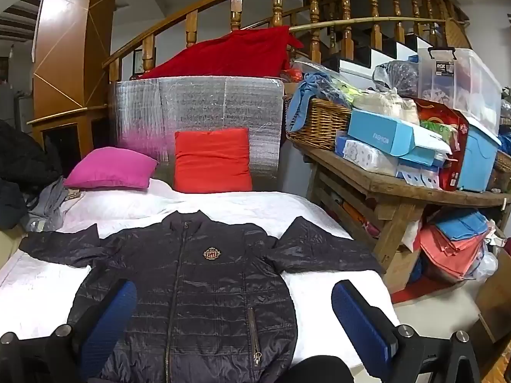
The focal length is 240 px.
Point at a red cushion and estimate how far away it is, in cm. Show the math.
Pixel: (212, 161)
Opposite edges: (175, 162), (248, 159)
Size in the image = sqrt((248 - 175)^2 + (162 - 159)^2) = 73 px
Real size ≈ 37.4 cm
Depth = focal length * real size / size in the image = 240 * 37.4 / 73 = 123.0 cm
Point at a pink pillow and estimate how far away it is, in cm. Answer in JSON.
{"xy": [105, 167], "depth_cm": 85.1}
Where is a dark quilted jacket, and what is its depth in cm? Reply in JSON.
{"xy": [209, 337], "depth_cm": 40.2}
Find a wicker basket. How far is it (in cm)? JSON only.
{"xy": [326, 117], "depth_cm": 83.3}
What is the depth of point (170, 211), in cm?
91.0
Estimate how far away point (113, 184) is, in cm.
85.9
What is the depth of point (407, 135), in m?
0.52
